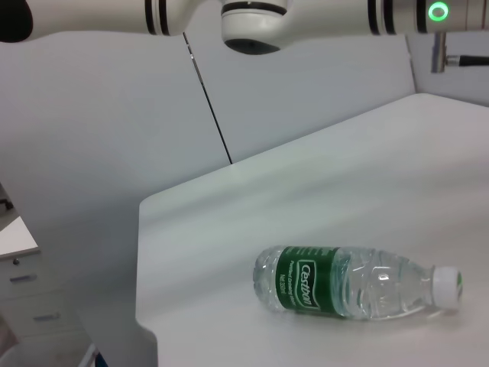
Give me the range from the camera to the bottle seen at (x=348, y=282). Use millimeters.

Roughly 391 millimeters from the viewpoint.

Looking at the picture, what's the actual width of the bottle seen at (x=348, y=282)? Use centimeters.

Around 6.0 centimeters, I'd say.

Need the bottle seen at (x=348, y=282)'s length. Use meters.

close to 0.177 meters

